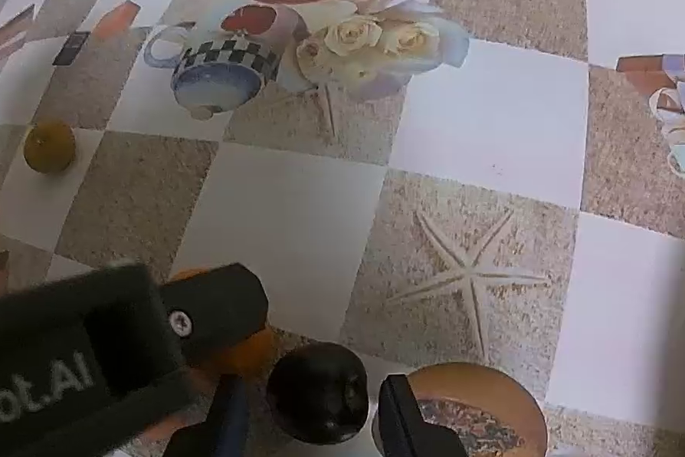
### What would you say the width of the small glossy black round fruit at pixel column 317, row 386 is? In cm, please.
2.7

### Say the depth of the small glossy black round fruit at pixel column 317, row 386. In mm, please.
122

